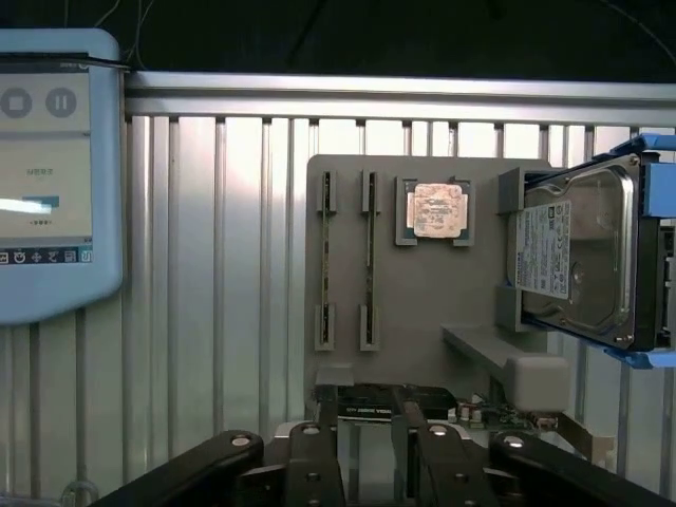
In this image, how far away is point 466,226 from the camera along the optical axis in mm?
339

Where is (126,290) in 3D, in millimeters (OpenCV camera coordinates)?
(-181, 28, 356)

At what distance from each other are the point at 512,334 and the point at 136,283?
32.5 cm

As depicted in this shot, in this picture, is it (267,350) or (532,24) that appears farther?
(532,24)

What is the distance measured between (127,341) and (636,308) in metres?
0.367

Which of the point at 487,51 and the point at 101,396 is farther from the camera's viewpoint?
the point at 487,51

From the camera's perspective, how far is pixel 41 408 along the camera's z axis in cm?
35.6

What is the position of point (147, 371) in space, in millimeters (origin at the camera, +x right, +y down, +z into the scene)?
(-164, 97, 357)

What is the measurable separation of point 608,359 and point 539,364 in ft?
0.664

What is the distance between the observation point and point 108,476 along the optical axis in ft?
1.176

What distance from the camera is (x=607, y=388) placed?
1.199ft

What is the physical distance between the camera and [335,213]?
0.348 m

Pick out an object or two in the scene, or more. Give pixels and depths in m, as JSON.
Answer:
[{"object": "light-blue tablet", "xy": [49, 174], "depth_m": 0.322}, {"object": "silver-labelled hard drive", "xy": [577, 264], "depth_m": 0.248}, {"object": "processor", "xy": [435, 209], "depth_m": 0.337}, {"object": "plate", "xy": [423, 307], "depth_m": 0.351}]

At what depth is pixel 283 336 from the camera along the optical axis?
1.173 feet

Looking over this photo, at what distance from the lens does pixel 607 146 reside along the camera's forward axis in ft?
1.179

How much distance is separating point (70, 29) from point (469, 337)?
390mm

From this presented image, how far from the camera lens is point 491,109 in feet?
1.175
